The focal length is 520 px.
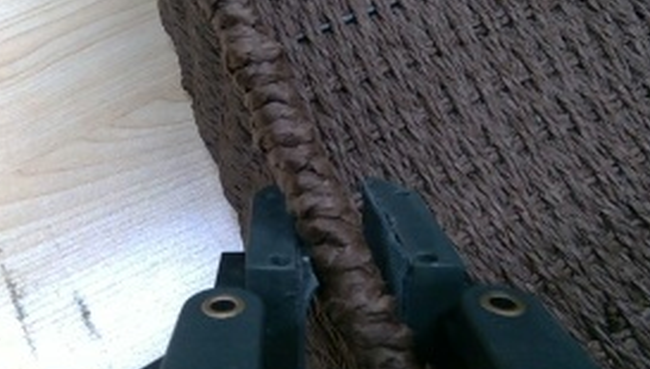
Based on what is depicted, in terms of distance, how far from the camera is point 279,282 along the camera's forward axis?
7.6 centimetres

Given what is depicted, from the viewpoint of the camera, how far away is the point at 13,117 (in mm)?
199

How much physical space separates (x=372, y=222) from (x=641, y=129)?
0.162 metres

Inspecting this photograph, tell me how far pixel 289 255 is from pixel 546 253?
136 millimetres

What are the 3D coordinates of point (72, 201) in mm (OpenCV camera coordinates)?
(-97, 6, 191)

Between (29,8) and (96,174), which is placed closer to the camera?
(96,174)

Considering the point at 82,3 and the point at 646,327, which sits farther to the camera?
the point at 82,3

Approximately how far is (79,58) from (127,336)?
11.8 centimetres

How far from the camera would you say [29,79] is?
205mm

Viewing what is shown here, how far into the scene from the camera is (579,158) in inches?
7.94

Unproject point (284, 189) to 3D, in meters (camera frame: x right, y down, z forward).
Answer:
(-0.007, 0.001, 0.088)

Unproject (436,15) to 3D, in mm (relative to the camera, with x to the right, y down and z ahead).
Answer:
(45, -68, 215)

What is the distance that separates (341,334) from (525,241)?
125 mm

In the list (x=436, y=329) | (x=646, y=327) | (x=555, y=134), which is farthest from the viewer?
(x=555, y=134)

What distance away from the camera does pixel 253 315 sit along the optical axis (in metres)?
0.068

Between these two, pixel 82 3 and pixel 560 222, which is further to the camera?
pixel 82 3

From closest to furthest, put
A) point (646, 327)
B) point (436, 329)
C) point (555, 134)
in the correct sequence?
point (436, 329), point (646, 327), point (555, 134)

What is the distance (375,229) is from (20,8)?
206 mm

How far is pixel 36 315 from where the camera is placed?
176mm

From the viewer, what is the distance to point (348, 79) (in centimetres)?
20.1

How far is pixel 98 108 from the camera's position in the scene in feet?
0.670

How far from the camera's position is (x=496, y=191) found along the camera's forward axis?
7.56 inches
